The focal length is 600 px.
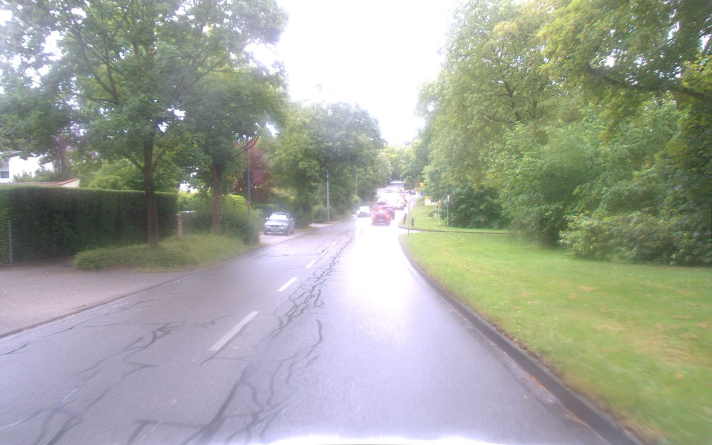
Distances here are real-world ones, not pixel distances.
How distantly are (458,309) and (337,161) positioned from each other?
128ft

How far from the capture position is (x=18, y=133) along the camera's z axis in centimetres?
1790

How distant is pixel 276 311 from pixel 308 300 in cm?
157

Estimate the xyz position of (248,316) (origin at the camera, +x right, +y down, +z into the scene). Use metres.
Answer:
(-1.82, 1.49, 9.63)

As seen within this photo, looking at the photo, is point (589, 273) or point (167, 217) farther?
point (167, 217)

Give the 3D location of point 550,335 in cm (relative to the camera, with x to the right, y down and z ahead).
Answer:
(223, 131, 708)

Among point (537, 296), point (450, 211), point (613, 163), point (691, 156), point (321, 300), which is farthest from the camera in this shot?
point (450, 211)

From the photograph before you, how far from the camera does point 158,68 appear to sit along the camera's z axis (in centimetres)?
1496

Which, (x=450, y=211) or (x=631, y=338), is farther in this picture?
(x=450, y=211)

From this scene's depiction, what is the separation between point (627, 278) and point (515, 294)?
11.0 ft

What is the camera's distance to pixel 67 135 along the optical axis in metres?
20.6

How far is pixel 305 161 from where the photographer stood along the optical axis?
47.5 meters

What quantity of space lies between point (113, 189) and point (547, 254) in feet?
67.8

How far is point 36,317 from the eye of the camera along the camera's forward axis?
10378mm

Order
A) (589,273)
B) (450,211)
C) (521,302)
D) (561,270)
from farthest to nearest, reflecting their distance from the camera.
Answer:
(450,211)
(561,270)
(589,273)
(521,302)

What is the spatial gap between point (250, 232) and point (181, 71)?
565 inches

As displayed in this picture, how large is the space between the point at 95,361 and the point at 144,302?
5.32 m

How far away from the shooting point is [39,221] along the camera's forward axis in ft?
65.1

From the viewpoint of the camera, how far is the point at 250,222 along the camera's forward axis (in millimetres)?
28616

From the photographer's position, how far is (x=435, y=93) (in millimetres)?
38096

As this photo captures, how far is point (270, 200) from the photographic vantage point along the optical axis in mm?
61652

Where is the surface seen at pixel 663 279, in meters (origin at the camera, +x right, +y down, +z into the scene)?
(6.07, 1.16, 12.07)

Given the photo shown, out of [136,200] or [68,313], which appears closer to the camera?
[68,313]
